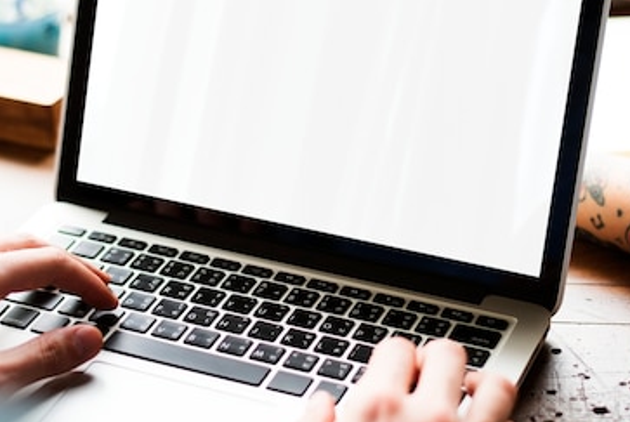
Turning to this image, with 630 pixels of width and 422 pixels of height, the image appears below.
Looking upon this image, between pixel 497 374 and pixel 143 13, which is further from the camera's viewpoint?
pixel 143 13

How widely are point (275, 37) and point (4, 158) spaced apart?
279mm

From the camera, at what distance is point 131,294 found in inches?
30.0

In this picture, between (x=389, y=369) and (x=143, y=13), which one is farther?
(x=143, y=13)

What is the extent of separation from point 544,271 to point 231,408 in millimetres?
205

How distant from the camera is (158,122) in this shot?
803 mm

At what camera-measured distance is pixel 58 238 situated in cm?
81

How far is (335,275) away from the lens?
2.54 feet

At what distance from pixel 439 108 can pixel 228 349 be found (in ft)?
0.64

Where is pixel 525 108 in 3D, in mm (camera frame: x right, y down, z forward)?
(126, -61, 723)

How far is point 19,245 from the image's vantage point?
757 mm

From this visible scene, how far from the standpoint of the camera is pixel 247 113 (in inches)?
31.0

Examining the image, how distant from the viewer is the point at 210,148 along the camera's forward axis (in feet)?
2.61

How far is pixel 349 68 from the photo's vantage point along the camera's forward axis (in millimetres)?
763

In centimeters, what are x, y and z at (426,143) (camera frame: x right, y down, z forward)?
(7, -4, 75)

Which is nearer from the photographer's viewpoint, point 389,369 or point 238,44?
point 389,369

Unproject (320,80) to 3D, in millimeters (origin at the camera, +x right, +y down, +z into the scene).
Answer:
(3, -83, 769)

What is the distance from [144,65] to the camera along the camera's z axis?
2.63ft

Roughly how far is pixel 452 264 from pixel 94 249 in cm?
24

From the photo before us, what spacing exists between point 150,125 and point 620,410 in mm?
349

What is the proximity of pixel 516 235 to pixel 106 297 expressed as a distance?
0.25 m
